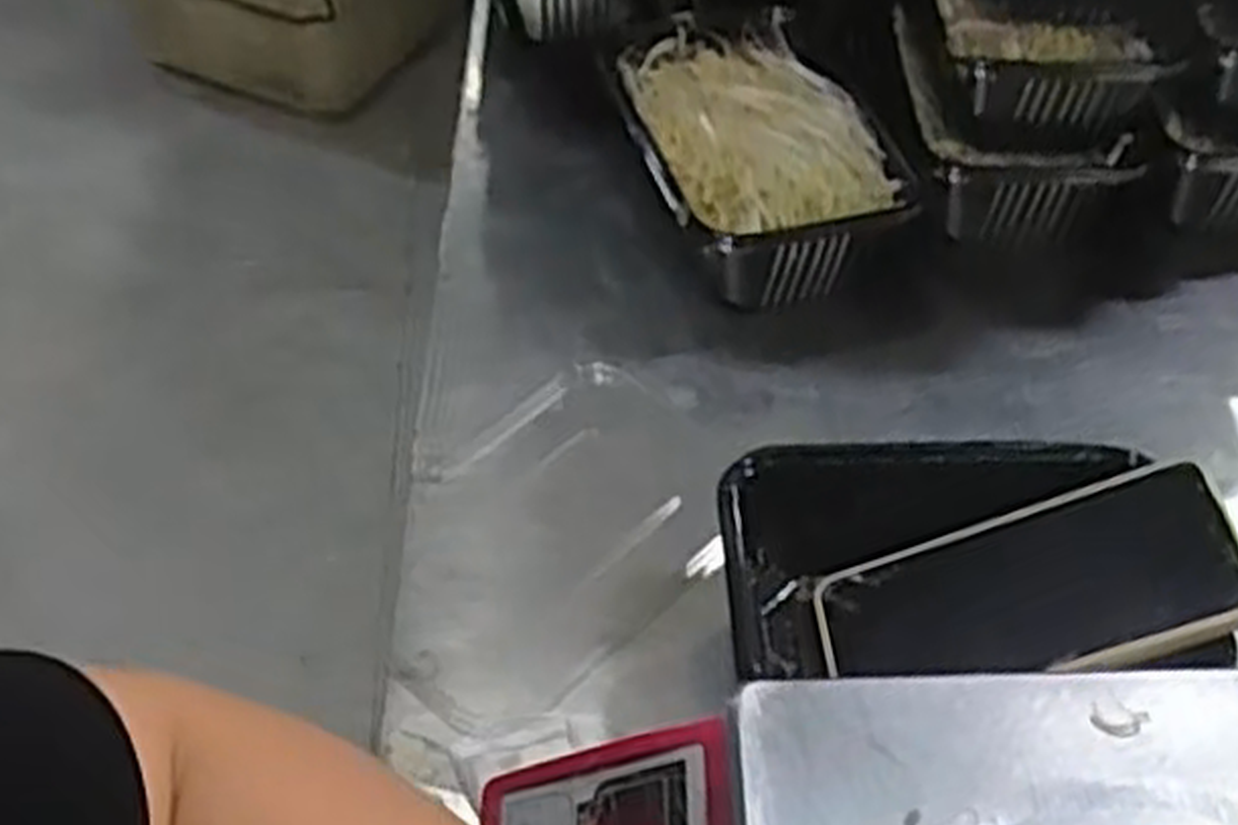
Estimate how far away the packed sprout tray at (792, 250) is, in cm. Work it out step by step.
Endpoints: (670, 15), (843, 284)
True span ≈ 16.0 cm
Span in the image = √((843 - 670)² + (284 - 15)²) = 320 px
Focal length ≈ 1350 px
Depth = focal length × true span / span in the image = 1350 × 16.0 / 320 = 67.5 cm
